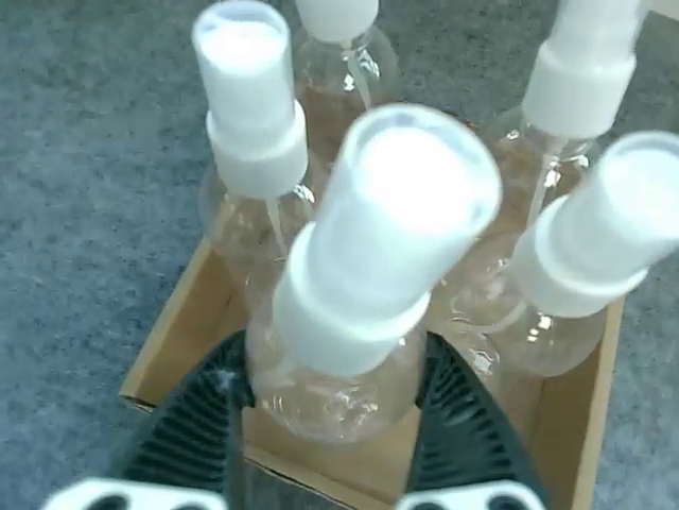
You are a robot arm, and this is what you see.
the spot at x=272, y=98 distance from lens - 9.4 cm
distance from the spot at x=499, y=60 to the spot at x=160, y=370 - 24.7 cm
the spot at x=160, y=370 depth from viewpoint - 16.9 cm
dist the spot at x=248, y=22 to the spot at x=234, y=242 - 6.1 cm
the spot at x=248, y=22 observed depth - 8.9 cm
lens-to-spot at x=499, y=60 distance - 28.3 cm
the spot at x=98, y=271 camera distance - 21.9 cm
